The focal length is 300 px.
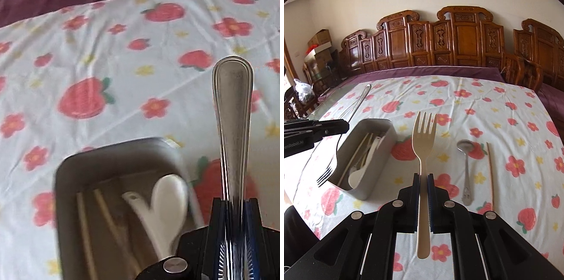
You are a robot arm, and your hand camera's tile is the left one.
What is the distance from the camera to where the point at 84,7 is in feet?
1.955

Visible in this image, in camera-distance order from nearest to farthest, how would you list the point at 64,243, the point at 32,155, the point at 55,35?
the point at 64,243
the point at 32,155
the point at 55,35

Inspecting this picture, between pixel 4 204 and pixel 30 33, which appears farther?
pixel 30 33

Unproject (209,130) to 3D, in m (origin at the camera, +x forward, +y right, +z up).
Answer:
(0.346, 0.081, 0.012)

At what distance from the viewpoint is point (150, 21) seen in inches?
20.49

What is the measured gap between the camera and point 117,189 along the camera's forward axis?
0.312 m

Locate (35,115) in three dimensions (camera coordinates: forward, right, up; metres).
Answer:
(0.409, -0.152, 0.033)

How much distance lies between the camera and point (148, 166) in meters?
0.310

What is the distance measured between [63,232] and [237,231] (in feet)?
0.607

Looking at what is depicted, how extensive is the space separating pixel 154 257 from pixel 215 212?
0.579 ft

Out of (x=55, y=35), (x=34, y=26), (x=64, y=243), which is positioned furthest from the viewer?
(x=34, y=26)

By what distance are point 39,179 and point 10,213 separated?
54mm

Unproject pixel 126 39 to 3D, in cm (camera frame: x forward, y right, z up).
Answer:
(49.0, -3.0, 16.7)

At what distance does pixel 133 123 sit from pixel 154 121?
1.05 inches

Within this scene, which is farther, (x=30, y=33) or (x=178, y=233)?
(x=30, y=33)

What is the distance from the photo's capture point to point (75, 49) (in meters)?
0.495

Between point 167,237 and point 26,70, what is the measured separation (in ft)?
1.222

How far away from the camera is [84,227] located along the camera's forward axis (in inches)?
11.50

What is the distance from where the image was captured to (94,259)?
0.890 ft

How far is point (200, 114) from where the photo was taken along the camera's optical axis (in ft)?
1.189

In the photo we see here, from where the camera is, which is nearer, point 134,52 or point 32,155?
point 32,155

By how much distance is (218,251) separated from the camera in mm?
88

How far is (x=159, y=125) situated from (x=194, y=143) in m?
0.050
